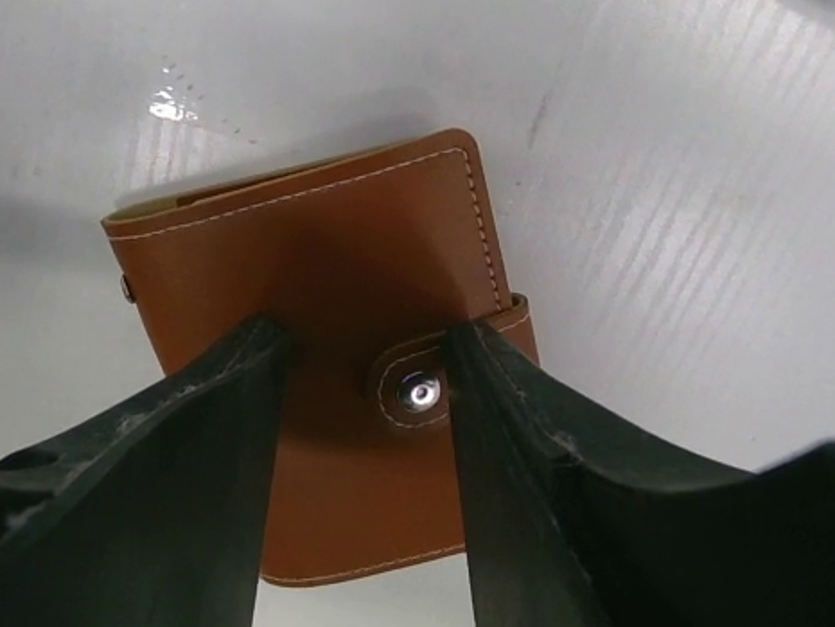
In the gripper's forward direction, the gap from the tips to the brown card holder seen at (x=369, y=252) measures 13 millimeters.
